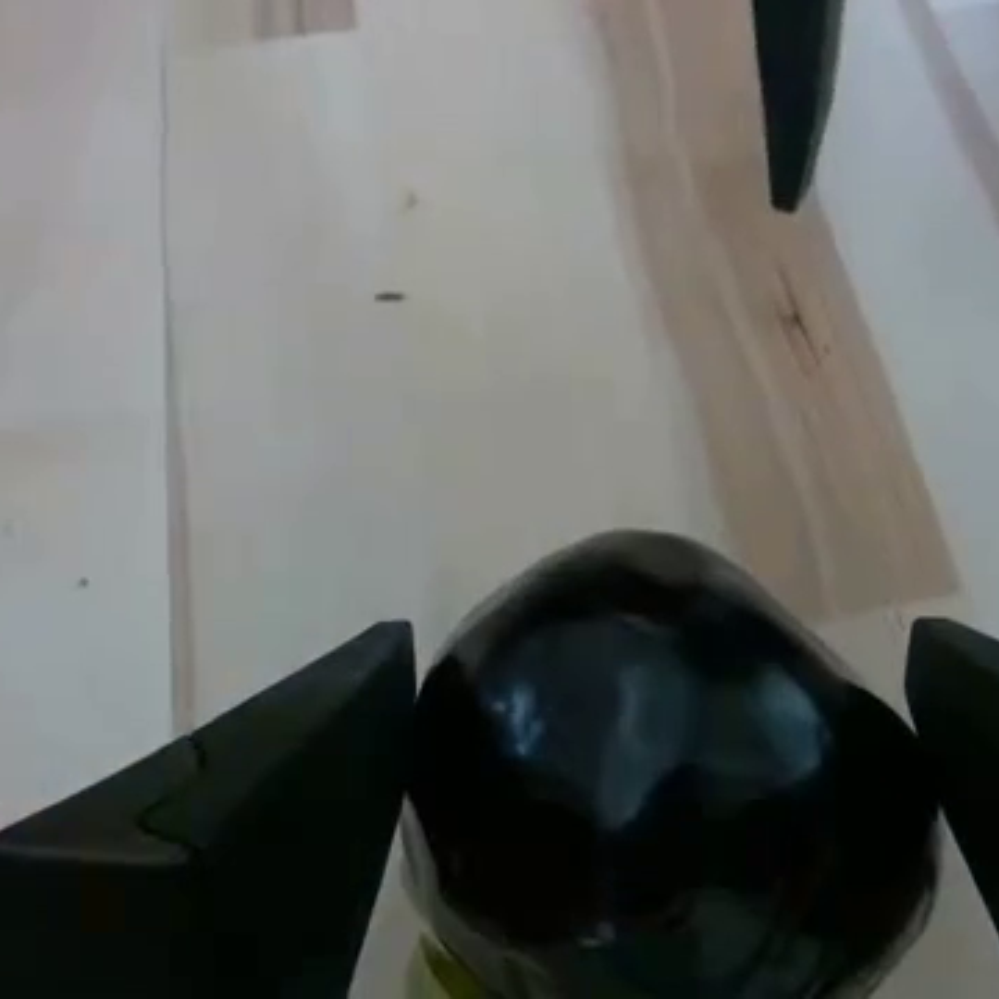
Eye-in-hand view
What's the lateral misalignment of the dark round aubergine at [653, 764] relative to the jaws? Answer: The lateral move that lines the hand up with the dark round aubergine at [653, 764] is 0.1 inches to the left.
